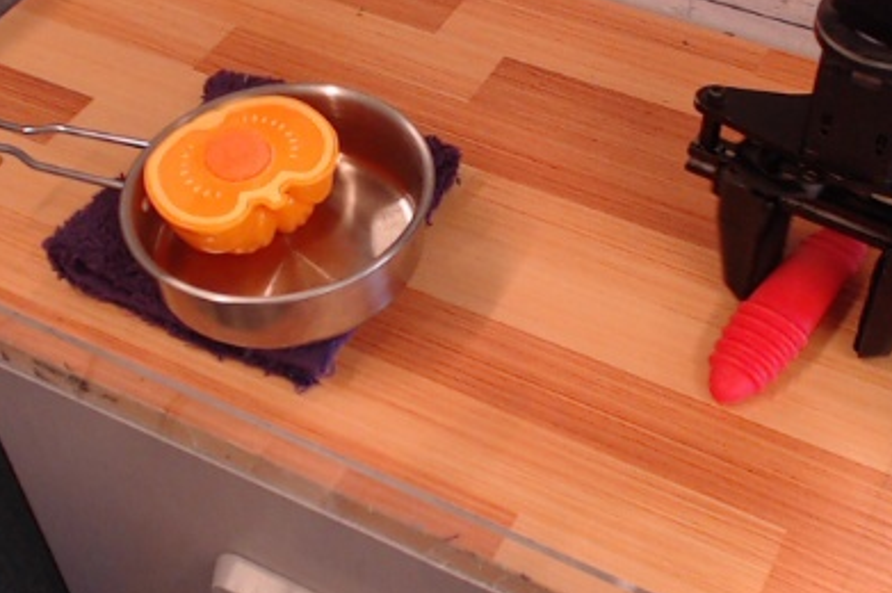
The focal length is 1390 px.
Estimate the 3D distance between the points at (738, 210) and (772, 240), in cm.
3.4
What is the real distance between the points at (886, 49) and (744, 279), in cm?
10.3
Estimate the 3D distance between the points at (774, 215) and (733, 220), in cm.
2.0
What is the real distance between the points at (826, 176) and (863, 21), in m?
0.05
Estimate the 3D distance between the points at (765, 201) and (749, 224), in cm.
0.9
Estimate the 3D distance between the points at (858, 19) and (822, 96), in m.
0.03
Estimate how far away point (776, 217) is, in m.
0.45
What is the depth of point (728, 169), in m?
0.42
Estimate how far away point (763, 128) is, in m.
0.41
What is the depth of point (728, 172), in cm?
42.0
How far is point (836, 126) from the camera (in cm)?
39.0
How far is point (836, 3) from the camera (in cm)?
37.1
